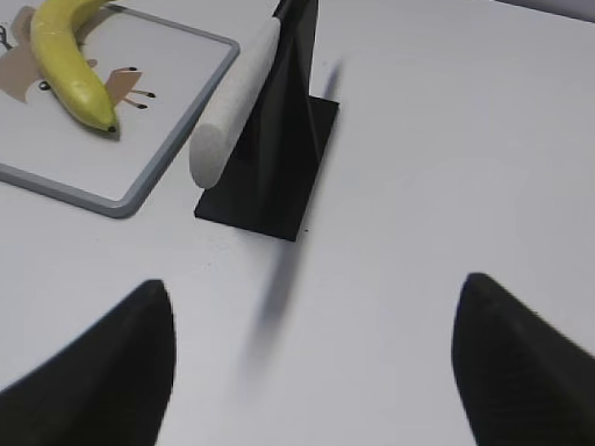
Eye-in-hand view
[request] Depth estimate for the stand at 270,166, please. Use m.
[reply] about 0.407 m
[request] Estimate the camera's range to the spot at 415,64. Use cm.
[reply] about 55.8 cm
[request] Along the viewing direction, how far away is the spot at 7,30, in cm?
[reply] about 52.5 cm
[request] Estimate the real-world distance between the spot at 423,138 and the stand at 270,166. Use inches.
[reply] about 6.3 in
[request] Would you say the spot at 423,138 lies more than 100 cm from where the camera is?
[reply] no
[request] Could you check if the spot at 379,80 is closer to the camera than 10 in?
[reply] no
